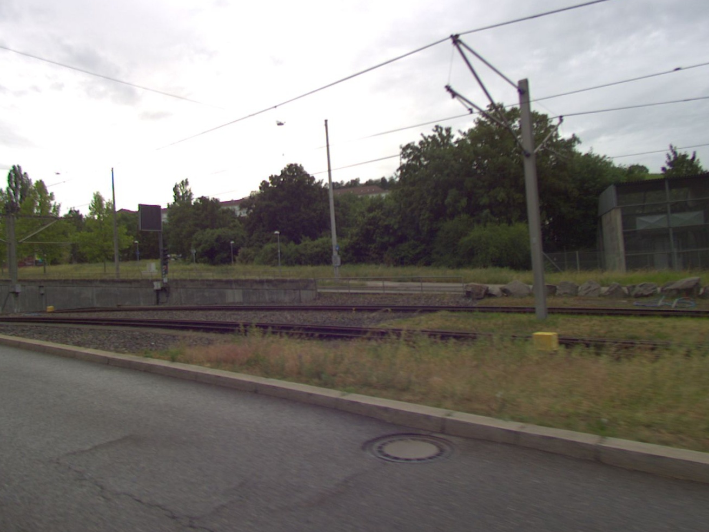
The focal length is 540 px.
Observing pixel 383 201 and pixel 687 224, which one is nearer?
pixel 687 224

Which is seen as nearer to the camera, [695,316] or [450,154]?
[695,316]

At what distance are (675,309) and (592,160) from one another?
38.1m

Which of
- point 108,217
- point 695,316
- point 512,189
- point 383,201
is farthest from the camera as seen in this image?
point 108,217

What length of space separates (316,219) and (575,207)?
2733 centimetres

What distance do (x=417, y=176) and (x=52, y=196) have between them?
50.5m

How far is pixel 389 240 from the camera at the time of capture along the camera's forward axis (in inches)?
2075

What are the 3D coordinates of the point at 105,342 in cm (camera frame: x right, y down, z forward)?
(-550, 164, 1140)

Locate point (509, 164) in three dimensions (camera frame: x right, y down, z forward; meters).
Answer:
(13.28, -8.52, 48.41)

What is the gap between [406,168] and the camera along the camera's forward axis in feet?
181

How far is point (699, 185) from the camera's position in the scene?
44291 mm

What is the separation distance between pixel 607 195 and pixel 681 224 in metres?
5.54

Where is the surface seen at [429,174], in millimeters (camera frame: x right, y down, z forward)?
(6878, -8262, 51094)

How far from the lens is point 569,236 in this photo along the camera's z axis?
54859 millimetres

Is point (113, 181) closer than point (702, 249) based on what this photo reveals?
No

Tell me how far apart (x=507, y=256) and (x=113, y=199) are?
128 ft

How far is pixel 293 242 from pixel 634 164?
3580 centimetres

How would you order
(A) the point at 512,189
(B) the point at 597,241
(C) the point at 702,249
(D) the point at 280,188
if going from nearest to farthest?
(C) the point at 702,249, (A) the point at 512,189, (B) the point at 597,241, (D) the point at 280,188

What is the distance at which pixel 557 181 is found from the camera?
4809 centimetres

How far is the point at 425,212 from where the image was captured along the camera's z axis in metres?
49.6

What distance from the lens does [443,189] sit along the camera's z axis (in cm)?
4941

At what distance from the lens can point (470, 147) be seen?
47810 millimetres

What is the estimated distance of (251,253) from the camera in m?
63.3
